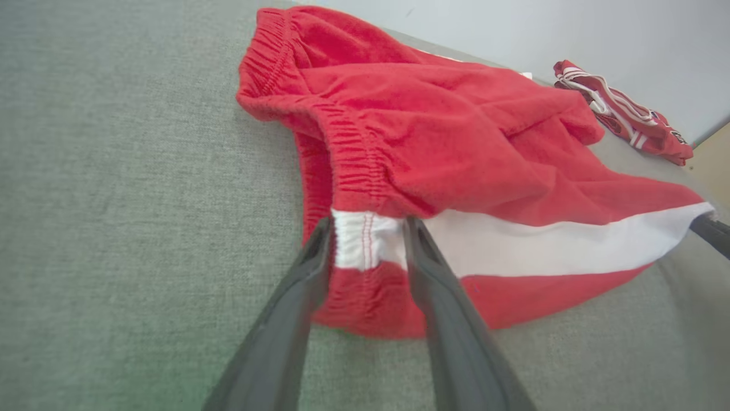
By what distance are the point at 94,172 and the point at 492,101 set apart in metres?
0.227

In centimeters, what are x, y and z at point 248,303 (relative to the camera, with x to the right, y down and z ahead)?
(-4.4, 3.2, 10.4)

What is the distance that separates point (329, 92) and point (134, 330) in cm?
12.3

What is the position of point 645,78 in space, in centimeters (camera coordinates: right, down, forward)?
(77.3, -38.6, 72.0)

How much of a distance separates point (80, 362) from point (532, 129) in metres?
0.285

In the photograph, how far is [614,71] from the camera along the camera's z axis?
0.685m

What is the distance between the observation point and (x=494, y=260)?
160mm

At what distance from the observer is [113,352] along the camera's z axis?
84mm

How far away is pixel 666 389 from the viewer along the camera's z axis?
15.2 centimetres

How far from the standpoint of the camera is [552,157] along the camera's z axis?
0.709 feet

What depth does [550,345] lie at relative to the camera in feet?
0.457

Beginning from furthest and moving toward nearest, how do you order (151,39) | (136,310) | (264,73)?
(151,39) → (264,73) → (136,310)

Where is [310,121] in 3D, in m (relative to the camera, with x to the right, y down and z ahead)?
(-0.025, -0.043, 0.123)

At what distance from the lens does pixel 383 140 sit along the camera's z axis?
0.370ft

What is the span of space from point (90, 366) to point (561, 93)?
0.331 meters

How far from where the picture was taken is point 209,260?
106mm

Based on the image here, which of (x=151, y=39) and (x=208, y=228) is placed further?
(x=151, y=39)

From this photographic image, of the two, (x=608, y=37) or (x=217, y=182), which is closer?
(x=217, y=182)

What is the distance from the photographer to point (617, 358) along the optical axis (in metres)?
0.151

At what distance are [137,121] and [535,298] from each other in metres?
0.227

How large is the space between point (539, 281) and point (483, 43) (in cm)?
59.9

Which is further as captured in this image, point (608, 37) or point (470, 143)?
point (608, 37)

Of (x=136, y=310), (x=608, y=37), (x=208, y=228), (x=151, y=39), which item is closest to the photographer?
(x=136, y=310)
